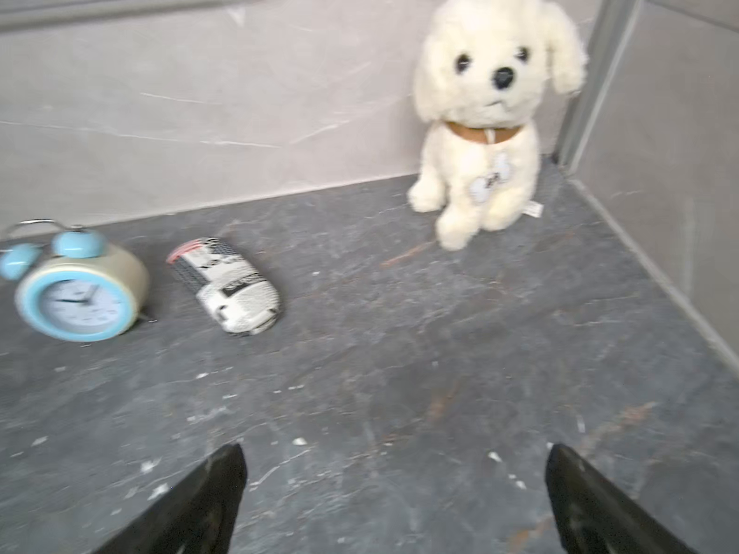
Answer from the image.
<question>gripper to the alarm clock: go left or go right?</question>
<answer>left</answer>
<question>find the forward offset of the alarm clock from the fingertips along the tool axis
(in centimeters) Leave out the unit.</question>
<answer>18.6</answer>
